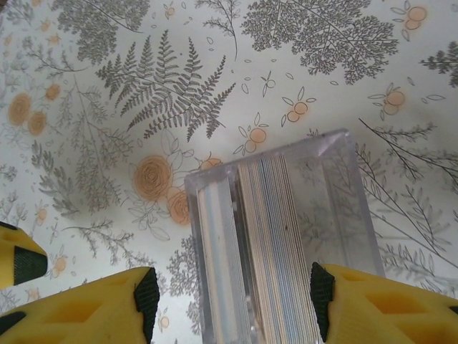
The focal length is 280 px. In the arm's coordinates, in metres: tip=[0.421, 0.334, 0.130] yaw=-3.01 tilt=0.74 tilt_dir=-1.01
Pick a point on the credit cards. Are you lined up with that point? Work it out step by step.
Credit cards: at (276, 244)
Going straight down, the gripper lands at: (263, 265)
Gap right in the image ≈ 0.007 m
Gap up in the image ≈ 0.010 m
Image right, in the arm's axes = (cos(yaw), sin(yaw)) = (cos(-3.01), sin(-3.01)) = (-0.991, -0.131)
Image up, in the arm's axes = (-sin(yaw), cos(yaw)) = (0.131, -0.991)
Move = gap right × image right + gap up × image up = 0.007 × (-0.991, -0.131) + 0.010 × (0.131, -0.991) = (-0.006, -0.011) m
Target = tip + move = (0.421, 0.334) + (-0.006, -0.011) = (0.415, 0.323) m
Distance to move = √((-0.006)² + (-0.011)²) = 0.013 m
Lined up (within 0.02 m)? 0.013 < 0.02, so yes
